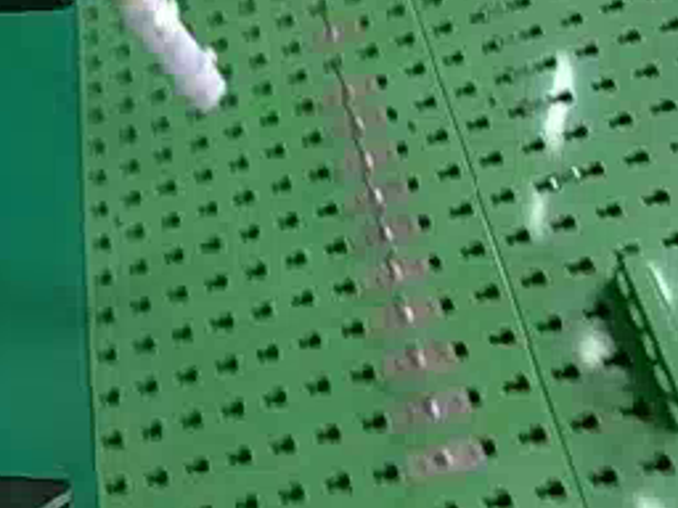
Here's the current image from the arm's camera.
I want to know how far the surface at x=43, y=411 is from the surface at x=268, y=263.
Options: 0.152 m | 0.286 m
0.286 m
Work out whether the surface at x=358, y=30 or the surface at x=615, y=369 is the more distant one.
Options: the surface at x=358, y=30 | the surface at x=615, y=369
the surface at x=358, y=30
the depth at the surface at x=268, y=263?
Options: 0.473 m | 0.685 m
0.685 m
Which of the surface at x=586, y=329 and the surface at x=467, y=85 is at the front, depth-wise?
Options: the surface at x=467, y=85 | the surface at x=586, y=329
the surface at x=586, y=329
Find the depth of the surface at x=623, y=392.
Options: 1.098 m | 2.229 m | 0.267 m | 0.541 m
0.541 m
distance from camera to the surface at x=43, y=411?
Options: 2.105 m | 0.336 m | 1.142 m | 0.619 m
0.619 m
